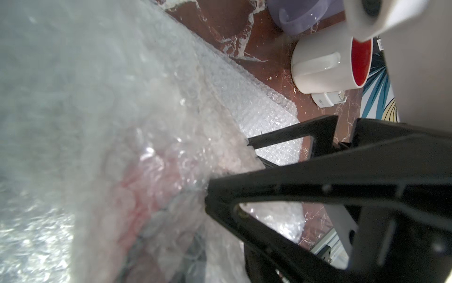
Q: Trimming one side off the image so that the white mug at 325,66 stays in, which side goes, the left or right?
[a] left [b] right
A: a
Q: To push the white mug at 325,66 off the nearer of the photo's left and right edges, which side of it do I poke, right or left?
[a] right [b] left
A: b
